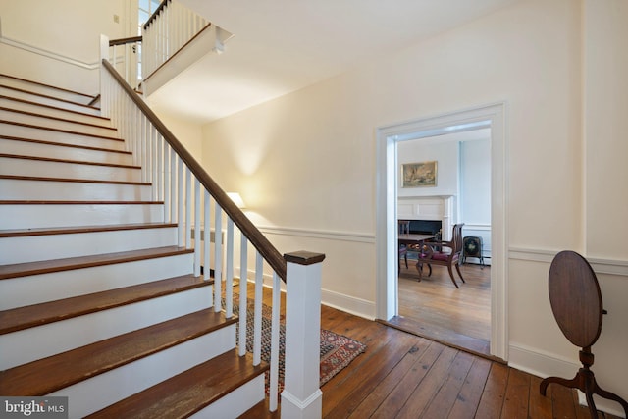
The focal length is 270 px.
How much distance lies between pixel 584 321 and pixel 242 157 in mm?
3994

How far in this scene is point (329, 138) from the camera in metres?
3.11

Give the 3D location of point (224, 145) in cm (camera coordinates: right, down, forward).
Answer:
(-150, -106, 448)

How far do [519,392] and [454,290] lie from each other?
2.05 meters

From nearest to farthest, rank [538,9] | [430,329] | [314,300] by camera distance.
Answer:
1. [314,300]
2. [538,9]
3. [430,329]

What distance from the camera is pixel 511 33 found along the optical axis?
6.61 feet

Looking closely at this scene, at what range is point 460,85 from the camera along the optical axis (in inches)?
88.1

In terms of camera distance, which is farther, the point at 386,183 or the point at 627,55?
the point at 386,183

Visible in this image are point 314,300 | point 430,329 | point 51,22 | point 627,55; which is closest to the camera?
point 314,300

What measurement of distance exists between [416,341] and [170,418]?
6.45ft

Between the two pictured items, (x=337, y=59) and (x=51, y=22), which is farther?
(x=51, y=22)

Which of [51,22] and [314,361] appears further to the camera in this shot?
[51,22]

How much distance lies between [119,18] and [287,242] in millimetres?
4850

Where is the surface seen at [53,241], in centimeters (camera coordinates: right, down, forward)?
(-157, 20, 162)

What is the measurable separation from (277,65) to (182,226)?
193 centimetres

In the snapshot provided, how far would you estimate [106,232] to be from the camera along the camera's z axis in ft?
5.93

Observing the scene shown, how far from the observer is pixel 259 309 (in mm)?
1431

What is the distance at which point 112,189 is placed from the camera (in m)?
2.26

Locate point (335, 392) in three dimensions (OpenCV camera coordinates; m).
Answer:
(0.14, 1.18, 1.73)

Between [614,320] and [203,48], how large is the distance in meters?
3.83

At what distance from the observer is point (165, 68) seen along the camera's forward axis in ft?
10.7

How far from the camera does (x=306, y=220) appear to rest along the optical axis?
11.1 ft

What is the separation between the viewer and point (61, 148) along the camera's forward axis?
2.38 metres
